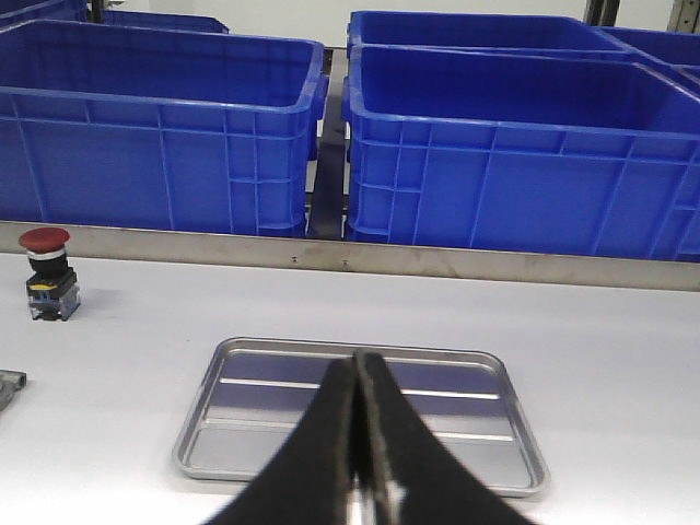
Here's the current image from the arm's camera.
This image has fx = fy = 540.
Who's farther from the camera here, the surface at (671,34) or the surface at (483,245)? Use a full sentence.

As for the surface at (671,34) and the surface at (483,245), the farther away is the surface at (671,34).

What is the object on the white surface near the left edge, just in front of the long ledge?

It looks like a push button with a round red top on a black base.

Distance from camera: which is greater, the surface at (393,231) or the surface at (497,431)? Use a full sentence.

Between the surface at (393,231) and the surface at (497,431), the greater distance from the camera belongs to the surface at (393,231).

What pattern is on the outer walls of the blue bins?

A grid of raised lines

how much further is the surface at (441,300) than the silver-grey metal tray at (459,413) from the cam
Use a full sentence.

The surface at (441,300) sits deeper in the scene than the silver-grey metal tray at (459,413), by 15.8 centimetres.

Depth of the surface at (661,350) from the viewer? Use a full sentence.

In camera coordinates, the surface at (661,350) has a depth of 49.7 centimetres.

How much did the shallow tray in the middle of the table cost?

The photo doesn't show a price, so I can't tell what the tray cost.

